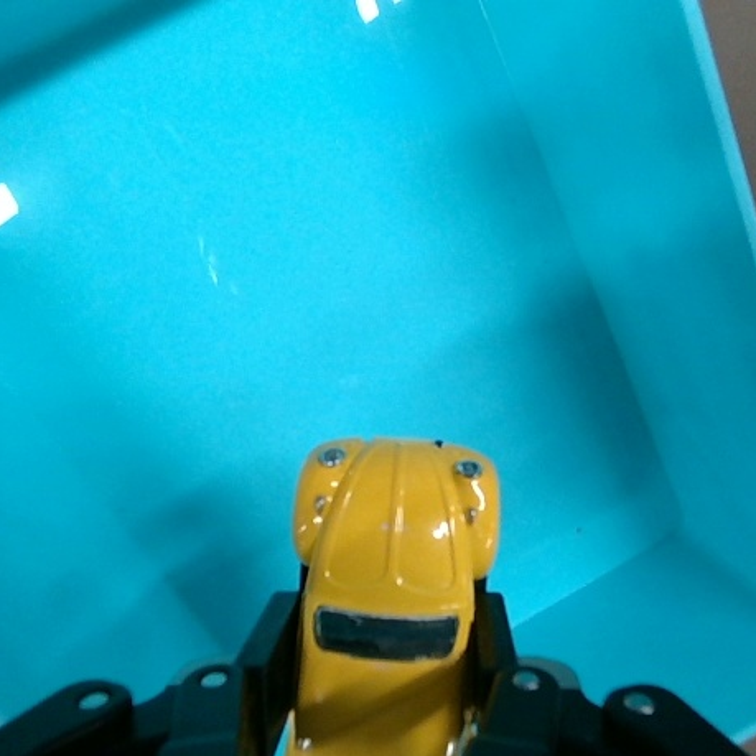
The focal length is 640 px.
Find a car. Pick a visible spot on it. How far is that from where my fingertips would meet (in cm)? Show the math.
Where the fingertips would meet: at (390, 629), depth ≈ 16.4 cm
Car: at (397, 518), depth ≈ 13.3 cm
Ahead = object depth - fingertip depth = 13.3 - 16.4 = -3.1 cm
Right of the fingertips ≈ 0.4 cm
Down from the fingertips ≈ -3.5 cm
Straight-line distance = sqrt(ahead^2 + right^2 + down^2) = sqrt((-3.1)^2 + 0.4^2 + (-3.5)^2) = 4.7 cm
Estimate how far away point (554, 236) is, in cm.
27.2
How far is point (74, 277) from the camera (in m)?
0.233
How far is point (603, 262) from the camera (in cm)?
26.6
